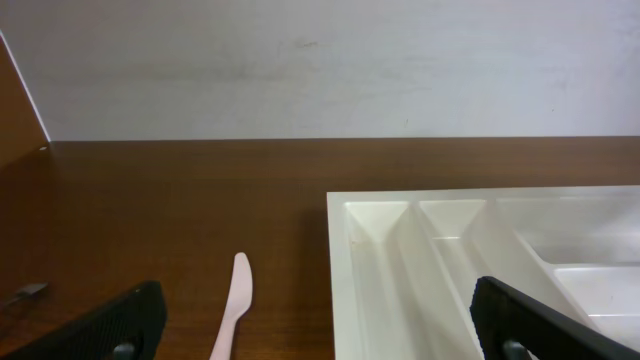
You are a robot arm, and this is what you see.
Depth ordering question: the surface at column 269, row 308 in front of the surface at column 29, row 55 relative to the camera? Yes
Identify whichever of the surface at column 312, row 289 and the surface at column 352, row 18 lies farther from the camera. The surface at column 352, row 18
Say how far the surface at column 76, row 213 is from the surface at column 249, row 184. 22.5cm
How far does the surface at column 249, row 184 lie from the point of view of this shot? 47.5cm
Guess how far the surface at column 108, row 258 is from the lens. 34.7cm
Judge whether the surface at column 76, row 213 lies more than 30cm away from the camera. Yes
